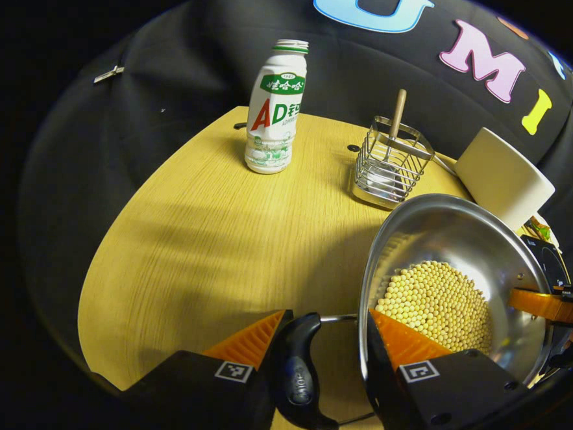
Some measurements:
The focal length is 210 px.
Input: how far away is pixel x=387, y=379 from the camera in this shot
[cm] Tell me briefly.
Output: Looking through the camera, pixel x=387, y=379 is about 5.1 centimetres away.
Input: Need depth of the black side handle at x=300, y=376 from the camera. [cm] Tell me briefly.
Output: Measured from the camera, the black side handle at x=300, y=376 is 6.9 centimetres away.
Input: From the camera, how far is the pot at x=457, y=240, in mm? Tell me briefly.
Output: The pot at x=457, y=240 lies at roughly 177 millimetres from the camera.
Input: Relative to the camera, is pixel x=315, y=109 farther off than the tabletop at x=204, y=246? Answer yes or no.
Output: Yes.
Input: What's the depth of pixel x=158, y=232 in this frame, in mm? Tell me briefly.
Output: Looking through the camera, pixel x=158, y=232 is about 180 millimetres away.
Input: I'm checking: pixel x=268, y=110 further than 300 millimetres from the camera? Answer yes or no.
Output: No.
